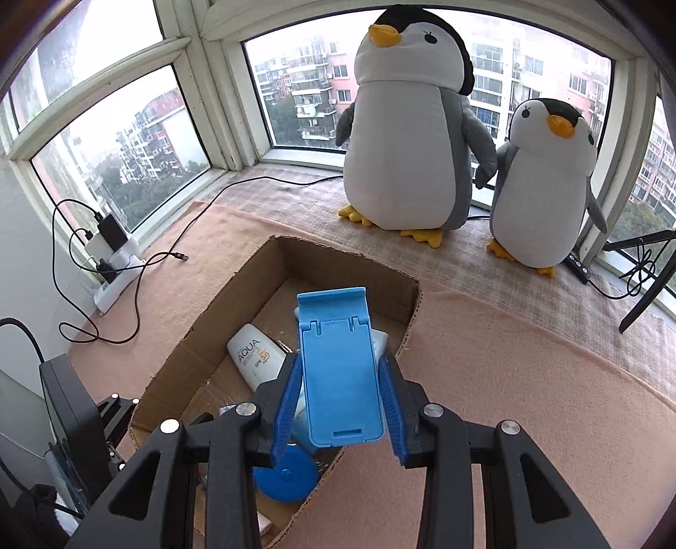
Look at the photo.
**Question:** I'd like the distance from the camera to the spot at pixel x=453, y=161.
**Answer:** Depth: 24.0 cm.

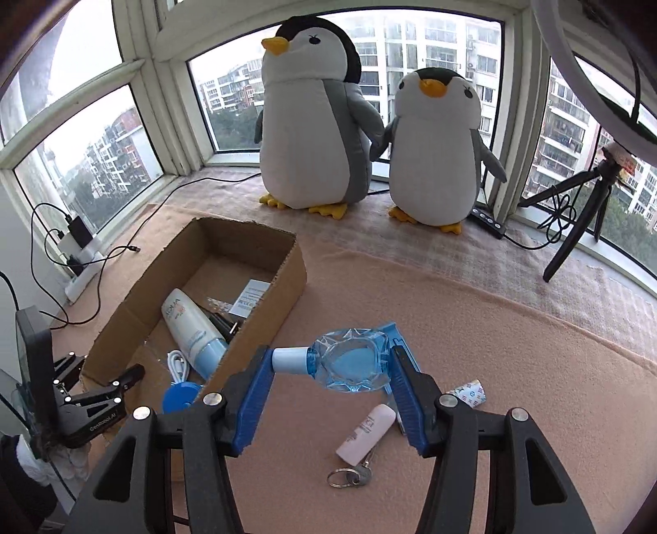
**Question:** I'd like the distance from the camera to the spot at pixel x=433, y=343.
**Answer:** Depth: 22.2 cm.

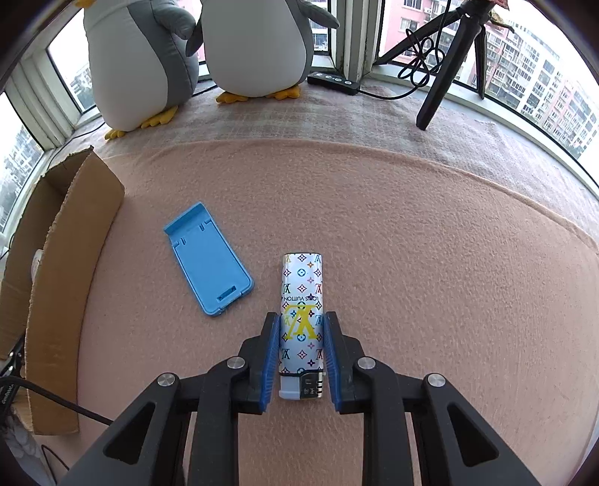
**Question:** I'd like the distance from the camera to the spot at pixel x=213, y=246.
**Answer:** Depth: 14.4 cm.

